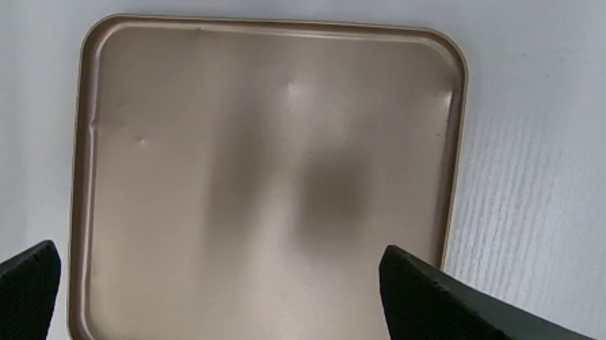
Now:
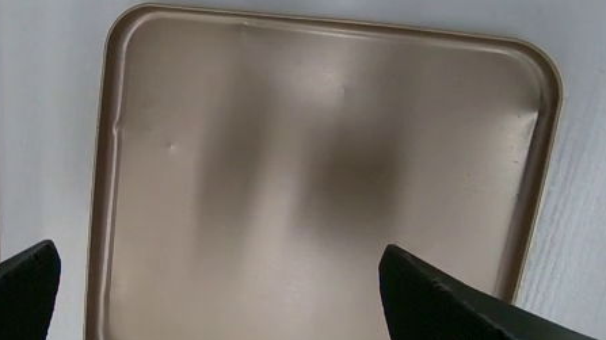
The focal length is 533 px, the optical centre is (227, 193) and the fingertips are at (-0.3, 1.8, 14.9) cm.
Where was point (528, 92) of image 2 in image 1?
[442, 75]
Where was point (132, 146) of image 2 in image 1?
[107, 142]
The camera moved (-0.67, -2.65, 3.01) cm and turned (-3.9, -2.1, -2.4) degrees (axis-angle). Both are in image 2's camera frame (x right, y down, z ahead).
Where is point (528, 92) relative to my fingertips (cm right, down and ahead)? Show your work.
Same point in image 1: (442, 75)
Lens distortion: small
With the camera's turn undone = (442, 75) rotated by (3.9, 2.1, 2.4) degrees = (475, 44)
Parallax in x = 475 - 528 = -53 px
Pixels from centre = 475 - 227 = 248 px
Depth = (focal length · move right - pixels from centre · move ahead) / parallax = (533 · (-0.67) - 248 · 3.01) / (-53) = (-357.11 - 746.48) / (-53) = -1103.59 / (-53) = 20.8 cm
Right of the camera ≈ 11.9 cm
Down from the camera ≈ -4.0 cm
Offset = (right, down, depth) - fingertips = (11.9, -4.0, 20.8) - (-0.3, 1.8, 14.9) = (12.2, -5.8, 5.9) cm
Between the fingers? no
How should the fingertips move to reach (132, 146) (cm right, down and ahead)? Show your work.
Same point in image 1: (107, 142)
Lens distortion: small
With the camera's turn undone = (107, 142) rotated by (3.9, 2.1, 2.4) degrees = (129, 101)
Parallax in y = 101 - 146 = -45 px
Pixels from centre = 101 - 193 = -92 px
Depth = (focal length · move down - pixels from centre · move ahead) / parallax = (533 · (-2.65) - (-92) · 3.01) / (-45) = (-1412.45 - (-276.92)) / (-45) = -1135.53 / (-45) = 25.2 cm
Right of the camera = (x - centre x) · depth / focal length = (132 - 227) · 25.2 / 533 = -4.5 cm
Down from the camera = (y - centre y) · depth / focal length = (146 - 193) · 25.2 / 533 = -2.2 cm
Offset = (right, down, depth) - fingertips = (-4.5, -2.2, 25.2) - (-0.3, 1.8, 14.9) = (-4.2, -4.0, 10.3) cm
Between the fingers? no
